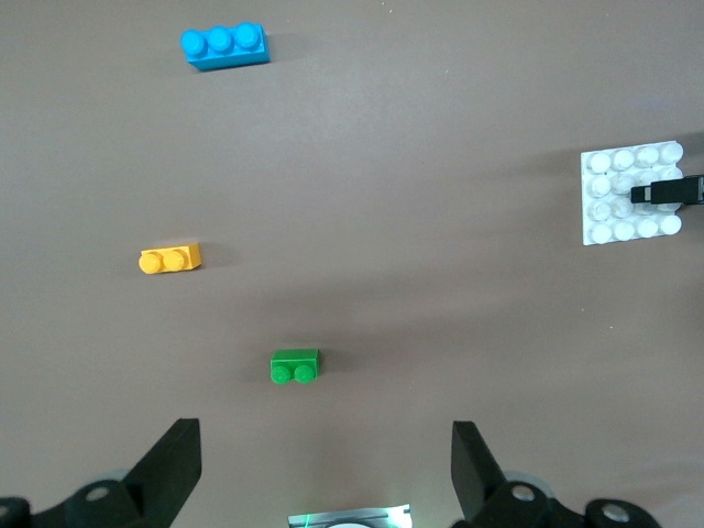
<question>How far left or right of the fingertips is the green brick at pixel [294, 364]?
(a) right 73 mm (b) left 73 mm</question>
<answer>(b)</answer>
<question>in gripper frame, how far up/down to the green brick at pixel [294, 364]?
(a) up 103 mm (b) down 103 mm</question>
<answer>(b)</answer>
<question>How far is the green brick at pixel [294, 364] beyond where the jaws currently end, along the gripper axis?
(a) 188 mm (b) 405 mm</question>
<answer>(b)</answer>
